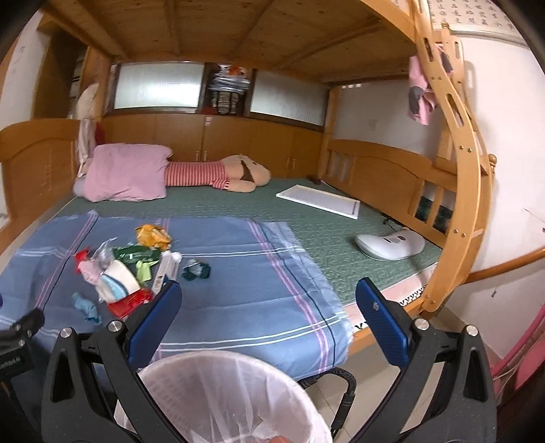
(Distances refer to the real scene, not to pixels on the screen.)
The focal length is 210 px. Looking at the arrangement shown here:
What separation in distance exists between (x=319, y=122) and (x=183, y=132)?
1207 mm

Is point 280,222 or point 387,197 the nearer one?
point 280,222

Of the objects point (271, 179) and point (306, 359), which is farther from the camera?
point (271, 179)

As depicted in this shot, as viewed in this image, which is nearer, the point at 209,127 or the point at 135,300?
the point at 135,300

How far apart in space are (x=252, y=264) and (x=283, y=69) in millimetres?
1570

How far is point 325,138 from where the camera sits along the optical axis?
69.92 inches

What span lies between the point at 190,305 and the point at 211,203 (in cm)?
66.6

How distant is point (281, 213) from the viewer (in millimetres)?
1015

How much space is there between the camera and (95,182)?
0.791 meters

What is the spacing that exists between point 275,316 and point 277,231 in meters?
0.422

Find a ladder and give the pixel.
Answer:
(469, 192)

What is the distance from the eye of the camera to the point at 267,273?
56.7 centimetres

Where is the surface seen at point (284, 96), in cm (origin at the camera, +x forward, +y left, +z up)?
(156.7, -12.6, 106.3)

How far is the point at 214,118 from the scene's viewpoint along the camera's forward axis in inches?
56.19

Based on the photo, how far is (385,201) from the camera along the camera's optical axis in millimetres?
1220

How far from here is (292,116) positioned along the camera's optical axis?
5.461ft

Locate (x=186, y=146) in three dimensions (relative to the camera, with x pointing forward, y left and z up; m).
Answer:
(1.435, 0.636, 0.567)

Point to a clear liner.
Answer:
(221,399)

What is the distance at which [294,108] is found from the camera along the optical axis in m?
1.642
